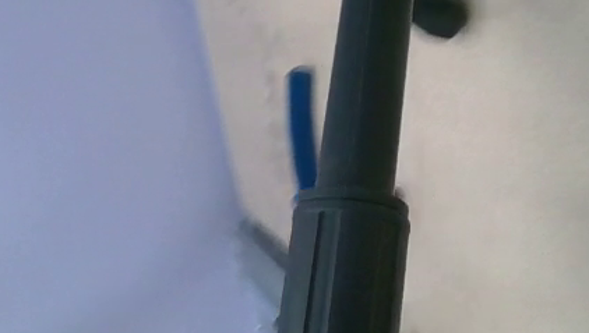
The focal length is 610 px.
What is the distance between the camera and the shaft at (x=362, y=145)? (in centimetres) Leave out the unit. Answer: 12.5
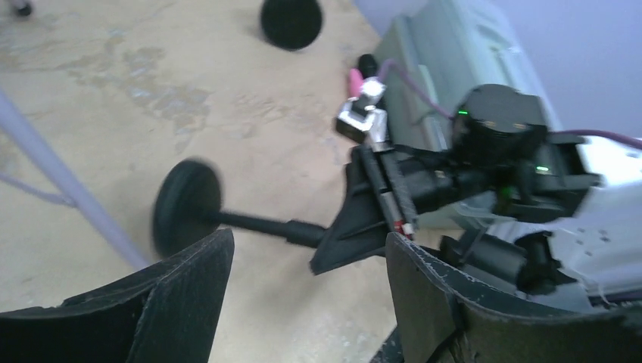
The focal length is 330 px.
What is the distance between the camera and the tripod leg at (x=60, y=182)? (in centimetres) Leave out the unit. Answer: 21.7
